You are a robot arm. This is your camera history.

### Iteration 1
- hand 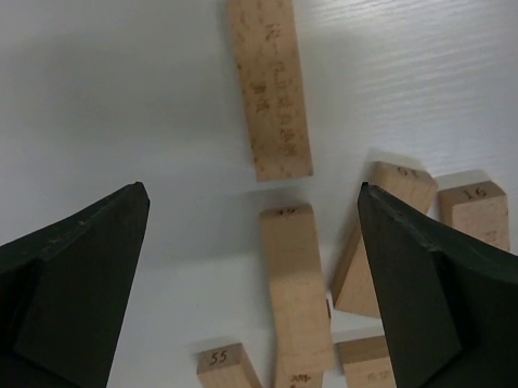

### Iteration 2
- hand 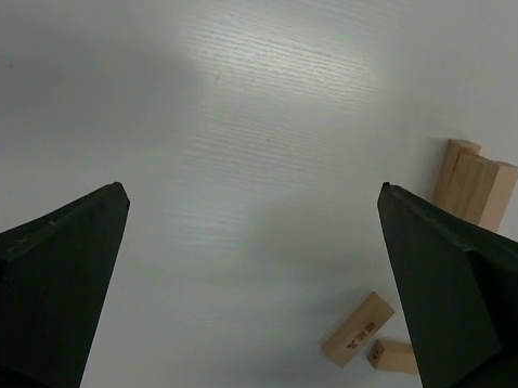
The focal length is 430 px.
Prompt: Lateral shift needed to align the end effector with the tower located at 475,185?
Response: Right 17.7 cm.

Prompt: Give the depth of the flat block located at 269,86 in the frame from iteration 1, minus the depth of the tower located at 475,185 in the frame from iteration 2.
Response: -18.1 cm.

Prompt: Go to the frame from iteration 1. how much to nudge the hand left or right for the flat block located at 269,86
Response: Right 0.7 cm.

